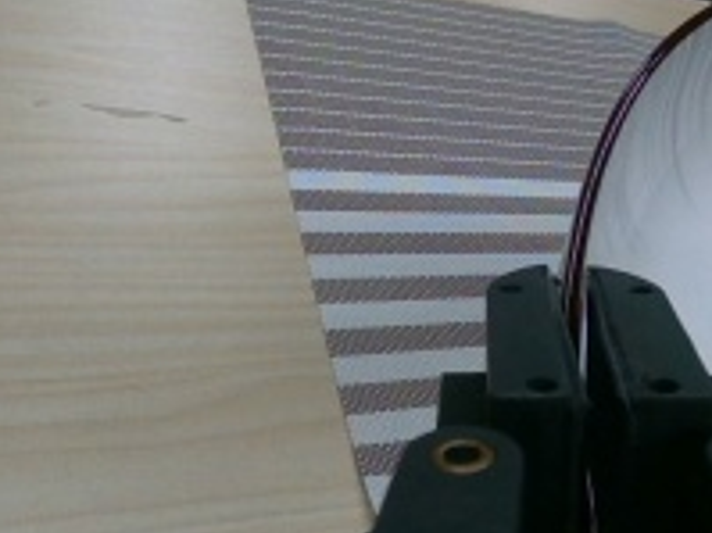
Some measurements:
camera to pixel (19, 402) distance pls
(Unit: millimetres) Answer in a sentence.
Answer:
In camera coordinates, pixel (19, 402) has a depth of 235 millimetres.
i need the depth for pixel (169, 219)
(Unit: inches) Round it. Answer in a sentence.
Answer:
Pixel (169, 219) has a depth from the camera of 11 inches.
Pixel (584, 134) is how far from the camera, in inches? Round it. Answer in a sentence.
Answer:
The depth of pixel (584, 134) is 15 inches.
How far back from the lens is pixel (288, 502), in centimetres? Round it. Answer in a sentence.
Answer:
The range from the camera to pixel (288, 502) is 23 centimetres.
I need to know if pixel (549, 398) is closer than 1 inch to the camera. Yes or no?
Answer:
no
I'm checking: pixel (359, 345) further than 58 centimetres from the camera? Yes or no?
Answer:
no
